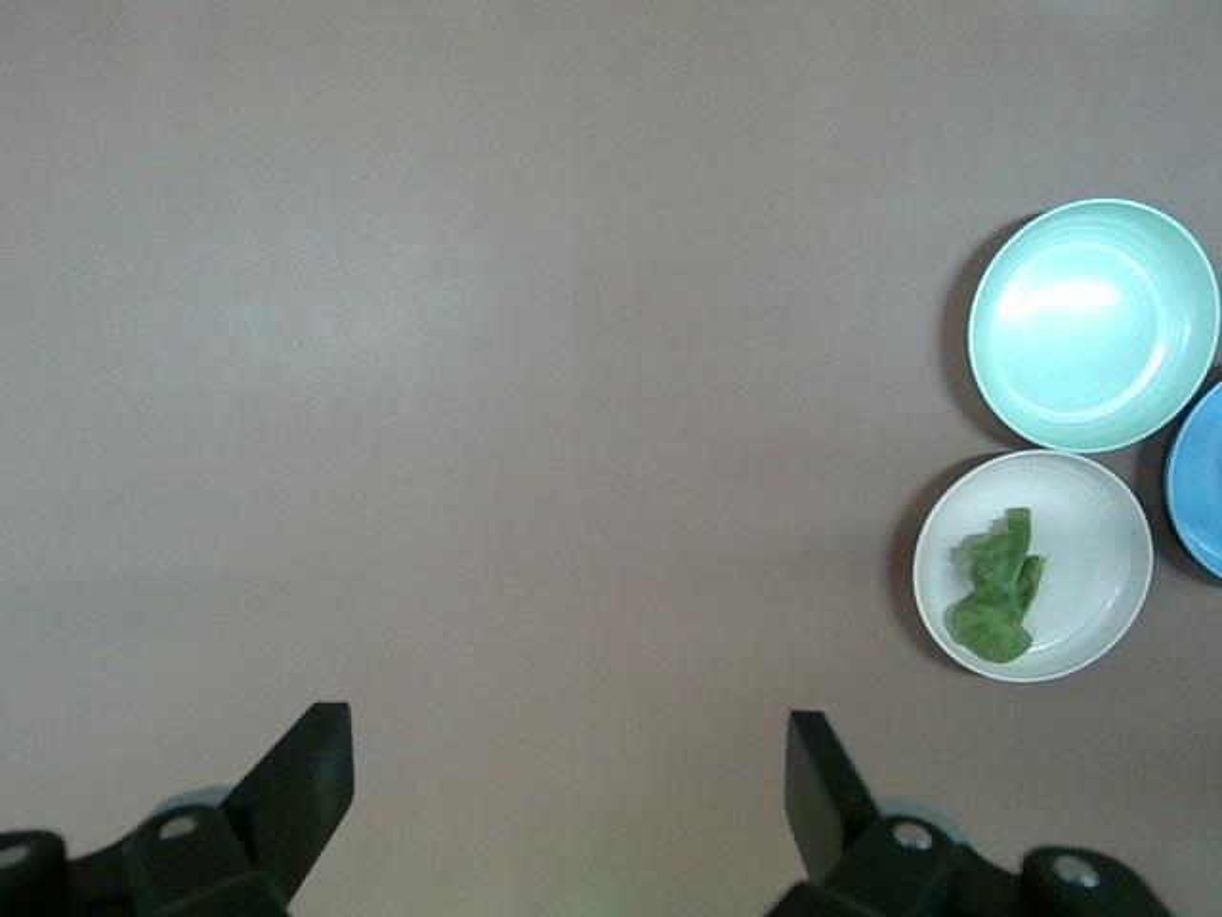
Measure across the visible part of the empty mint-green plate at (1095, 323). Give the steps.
Real size: about 19.8 cm
Opposite edges: (1094, 199), (1094, 451)
Size in pixels = 451 - 199 = 252 px
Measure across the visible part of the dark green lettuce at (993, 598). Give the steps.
Real size: about 12.6 cm
Opposite edges: (983, 657), (1010, 509)
Size in pixels = sqrt((1010 - 983)^2 + (657 - 509)^2) = 150 px
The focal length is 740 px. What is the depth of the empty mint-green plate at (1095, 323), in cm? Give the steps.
Depth = focal length * real size / size in pixels = 740 * 19.8 / 252 = 58.1 cm
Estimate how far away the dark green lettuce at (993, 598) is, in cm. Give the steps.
Depth = focal length * real size / size in pixels = 740 * 12.6 / 150 = 62.2 cm
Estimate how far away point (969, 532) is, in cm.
62.2
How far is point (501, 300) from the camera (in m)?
0.605
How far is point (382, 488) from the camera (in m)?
0.627
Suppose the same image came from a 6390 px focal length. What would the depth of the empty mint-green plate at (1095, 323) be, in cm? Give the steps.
Depth = focal length * real size / size in pixels = 6390 * 19.8 / 252 = 502.1 cm
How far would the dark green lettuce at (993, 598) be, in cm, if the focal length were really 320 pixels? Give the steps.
Depth = focal length * real size / size in pixels = 320 * 12.6 / 150 = 26.9 cm
